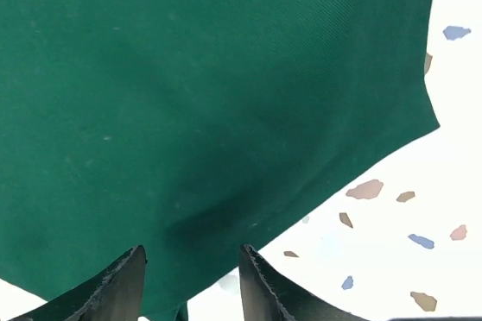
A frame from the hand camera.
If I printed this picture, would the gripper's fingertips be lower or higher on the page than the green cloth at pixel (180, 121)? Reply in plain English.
The gripper's fingertips are lower in the picture.
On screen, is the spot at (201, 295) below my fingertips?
Yes.
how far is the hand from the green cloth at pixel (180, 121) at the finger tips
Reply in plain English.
Straight-line range from the fingertips to the green cloth: 0.057 m.
